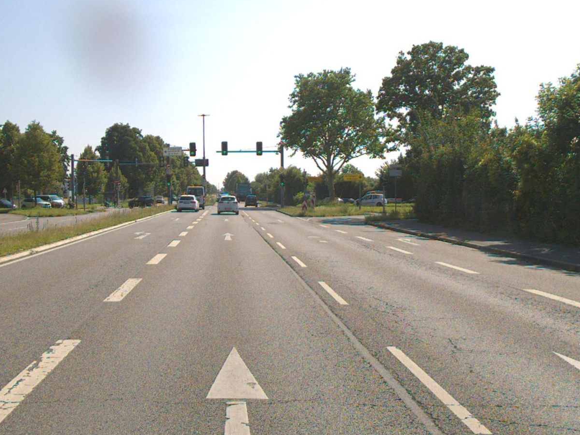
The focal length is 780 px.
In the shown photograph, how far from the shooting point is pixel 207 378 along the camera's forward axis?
6.61 m

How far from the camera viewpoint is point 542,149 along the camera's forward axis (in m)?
27.8

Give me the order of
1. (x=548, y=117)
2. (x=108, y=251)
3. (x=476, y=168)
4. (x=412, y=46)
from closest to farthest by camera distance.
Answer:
1. (x=108, y=251)
2. (x=548, y=117)
3. (x=476, y=168)
4. (x=412, y=46)

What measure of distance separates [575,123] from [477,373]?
20.0m

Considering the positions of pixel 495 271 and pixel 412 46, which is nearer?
pixel 495 271

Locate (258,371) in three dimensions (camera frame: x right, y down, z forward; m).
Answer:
(-0.28, 1.29, 6.91)

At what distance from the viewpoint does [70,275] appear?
14.6 m

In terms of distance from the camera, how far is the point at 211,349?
7.81 meters

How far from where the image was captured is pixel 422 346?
8279 millimetres

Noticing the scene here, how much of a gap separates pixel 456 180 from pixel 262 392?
3250 centimetres

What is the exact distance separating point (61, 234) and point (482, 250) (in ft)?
45.3

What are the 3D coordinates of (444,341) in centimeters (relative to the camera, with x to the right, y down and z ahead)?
(169, 129, 864)

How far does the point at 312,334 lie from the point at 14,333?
10.9ft

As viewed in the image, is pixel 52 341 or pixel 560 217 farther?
pixel 560 217

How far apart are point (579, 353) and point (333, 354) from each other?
8.50ft

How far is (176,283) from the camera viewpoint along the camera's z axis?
44.2ft

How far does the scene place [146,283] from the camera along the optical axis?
1338 centimetres

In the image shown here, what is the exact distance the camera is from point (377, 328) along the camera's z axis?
9.40m

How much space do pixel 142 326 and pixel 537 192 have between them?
21.7 m

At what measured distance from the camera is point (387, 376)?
6.81 m

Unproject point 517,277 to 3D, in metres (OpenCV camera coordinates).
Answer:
(4.61, 1.15, 16.08)

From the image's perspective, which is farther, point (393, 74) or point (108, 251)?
point (393, 74)

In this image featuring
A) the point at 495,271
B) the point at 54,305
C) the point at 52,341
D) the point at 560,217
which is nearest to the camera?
the point at 52,341
